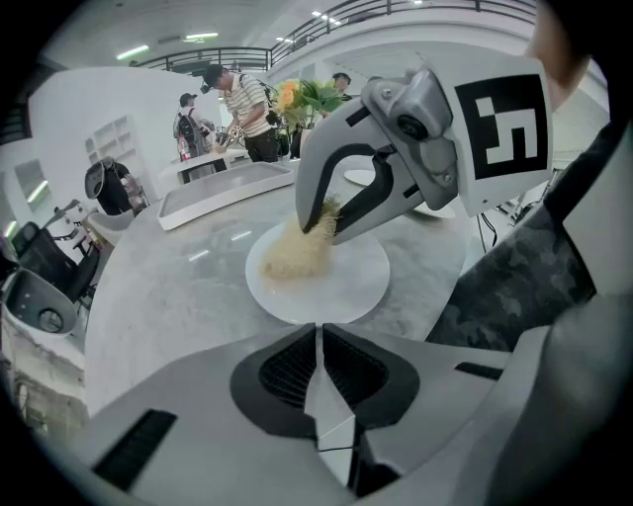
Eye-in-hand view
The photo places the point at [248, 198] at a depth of 29.5 centimeters.
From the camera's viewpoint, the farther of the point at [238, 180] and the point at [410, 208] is the point at [238, 180].
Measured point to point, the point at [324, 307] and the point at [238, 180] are 40.8 centimeters apart.
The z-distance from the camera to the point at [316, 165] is 10.2 centimeters.
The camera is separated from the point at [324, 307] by 12.6 centimeters.
